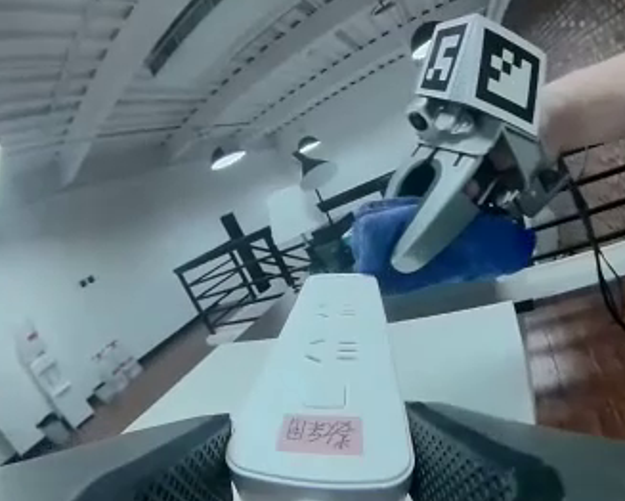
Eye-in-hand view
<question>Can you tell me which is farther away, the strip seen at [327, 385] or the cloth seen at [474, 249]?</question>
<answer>The cloth.</answer>
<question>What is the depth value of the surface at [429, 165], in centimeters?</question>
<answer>Approximately 23.9 centimeters.</answer>
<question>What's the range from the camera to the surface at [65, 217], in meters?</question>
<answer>Approximately 2.963 meters.</answer>
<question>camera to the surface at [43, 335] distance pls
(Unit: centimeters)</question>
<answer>Approximately 241.8 centimeters.</answer>
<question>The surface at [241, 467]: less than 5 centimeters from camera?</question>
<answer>No.</answer>
